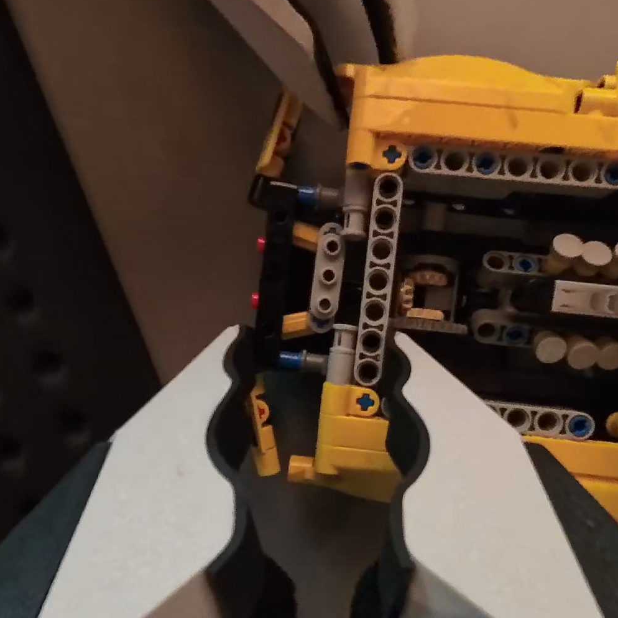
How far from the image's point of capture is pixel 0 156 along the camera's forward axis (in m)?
0.177

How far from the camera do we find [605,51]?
0.584 feet

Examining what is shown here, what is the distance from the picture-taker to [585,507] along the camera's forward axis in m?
0.074

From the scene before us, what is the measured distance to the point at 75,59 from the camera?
0.196m

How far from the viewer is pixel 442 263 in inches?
5.82

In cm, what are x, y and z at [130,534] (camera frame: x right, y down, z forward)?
(-2.7, 3.4, 7.1)

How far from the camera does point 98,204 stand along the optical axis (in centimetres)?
19.0

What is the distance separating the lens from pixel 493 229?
0.152 m

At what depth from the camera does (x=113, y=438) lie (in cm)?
9.3

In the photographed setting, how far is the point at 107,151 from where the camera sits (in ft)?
0.629
